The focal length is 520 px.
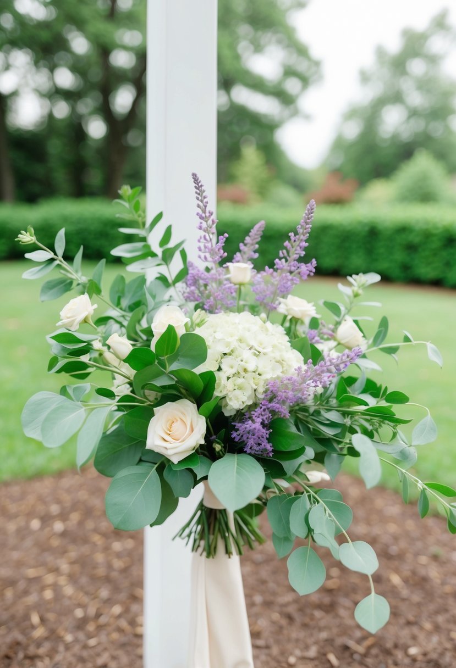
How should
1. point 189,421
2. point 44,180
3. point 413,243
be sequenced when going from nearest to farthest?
point 189,421, point 413,243, point 44,180

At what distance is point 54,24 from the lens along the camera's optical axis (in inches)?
426

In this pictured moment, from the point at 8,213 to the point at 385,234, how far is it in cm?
549

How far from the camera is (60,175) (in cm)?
1420

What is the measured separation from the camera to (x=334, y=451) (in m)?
0.79

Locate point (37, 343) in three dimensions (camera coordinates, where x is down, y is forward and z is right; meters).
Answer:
(0.08, 4.14, -1.50)

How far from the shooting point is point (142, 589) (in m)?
1.58

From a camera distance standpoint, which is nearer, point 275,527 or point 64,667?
point 275,527

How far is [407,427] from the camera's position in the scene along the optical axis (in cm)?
281

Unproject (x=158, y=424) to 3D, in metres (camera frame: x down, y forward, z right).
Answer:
(0.12, 0.68, -0.09)

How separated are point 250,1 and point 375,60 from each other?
884 centimetres

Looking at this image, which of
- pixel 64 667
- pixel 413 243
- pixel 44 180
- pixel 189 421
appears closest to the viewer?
pixel 189 421

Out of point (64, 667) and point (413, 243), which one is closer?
point (64, 667)

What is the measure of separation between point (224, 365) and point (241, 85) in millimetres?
16856

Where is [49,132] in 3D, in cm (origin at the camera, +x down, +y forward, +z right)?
(-532, 1381, -470)

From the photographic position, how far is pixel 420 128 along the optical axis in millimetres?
20594

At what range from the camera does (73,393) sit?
0.71 metres

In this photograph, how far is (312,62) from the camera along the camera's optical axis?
15.7 metres

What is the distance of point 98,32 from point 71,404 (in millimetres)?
12538

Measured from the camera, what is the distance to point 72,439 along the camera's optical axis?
2725 mm

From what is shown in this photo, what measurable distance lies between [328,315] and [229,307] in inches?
122

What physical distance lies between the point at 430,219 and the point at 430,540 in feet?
16.8
